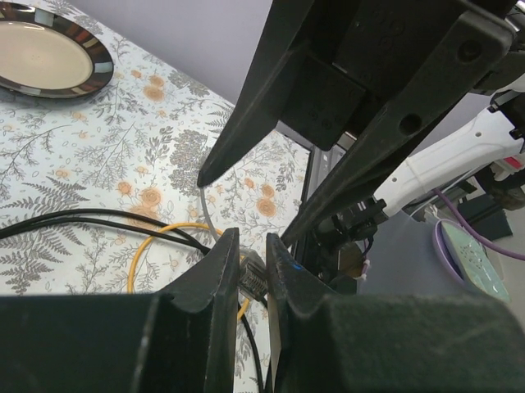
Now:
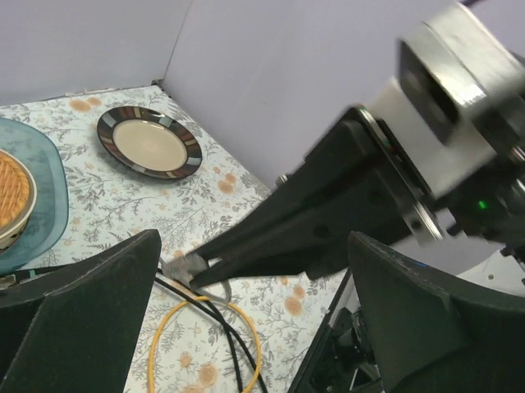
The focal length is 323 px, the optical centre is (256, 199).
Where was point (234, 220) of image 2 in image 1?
[176, 130]
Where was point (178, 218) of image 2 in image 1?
[108, 143]
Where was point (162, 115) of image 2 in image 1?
[33, 10]
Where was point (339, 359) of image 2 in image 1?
[322, 245]
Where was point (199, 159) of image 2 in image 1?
[110, 63]
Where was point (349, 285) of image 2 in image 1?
[314, 171]
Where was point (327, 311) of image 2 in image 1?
[300, 202]
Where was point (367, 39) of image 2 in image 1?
out of view
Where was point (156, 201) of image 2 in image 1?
[71, 128]
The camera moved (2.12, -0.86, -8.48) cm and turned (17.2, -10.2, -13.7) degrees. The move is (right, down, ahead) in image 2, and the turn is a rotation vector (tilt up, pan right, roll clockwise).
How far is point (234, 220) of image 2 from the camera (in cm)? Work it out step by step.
Same point in image 1: (176, 130)
Lens distortion: small
With the camera's turn undone = (176, 130) rotated by (-17.2, 10.2, 13.7) degrees = (242, 218)
Shift in x = 242 - 234 = 8 px, too small to triangulate
Depth by eye ≈ 69.3 cm
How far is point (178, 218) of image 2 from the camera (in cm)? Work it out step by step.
Same point in image 1: (108, 143)
Lens distortion: small
With the camera's turn undone = (108, 143) rotated by (-17.2, 10.2, 13.7) degrees = (180, 216)
Shift in x = 180 - 178 = 2 px, too small to triangulate
Depth by eye ≈ 61.9 cm
